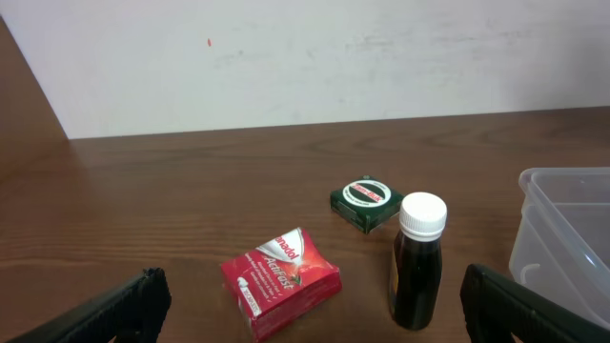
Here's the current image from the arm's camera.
gap fingertips the green box at <365, 201>: 27.0 cm.
depth reading for the red box at <280, 277>: 26.2 cm.
fingertip plane to the white ribbed cap at <422, 208>: 10.5 cm.
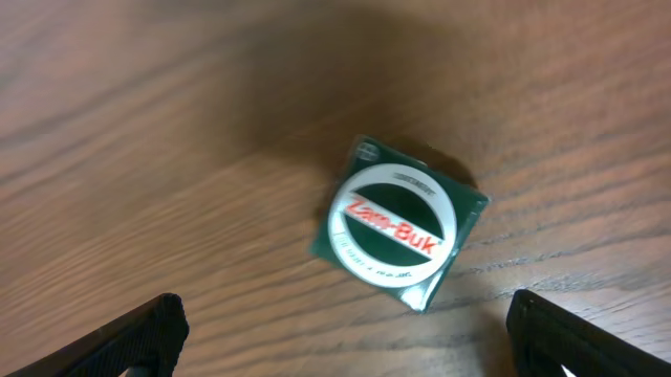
gap fingertips the green box at <396, 224>: 6.2 cm.
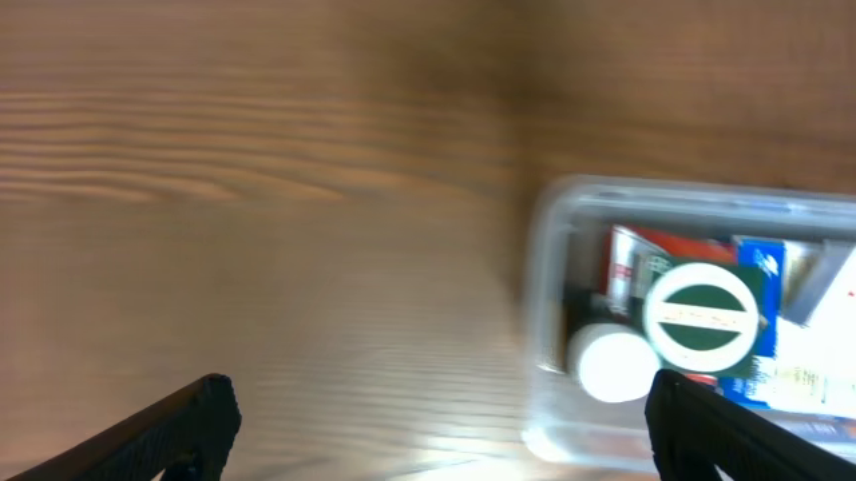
gap fingertips the container at <583, 432>: 24.3 cm.
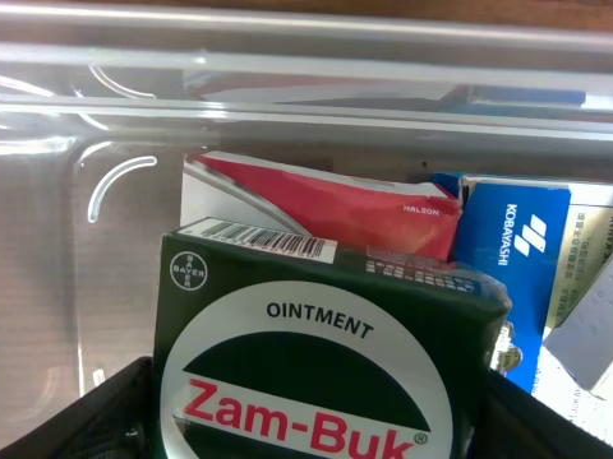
gap fingertips the container at <52, 102>: 11.4 cm.
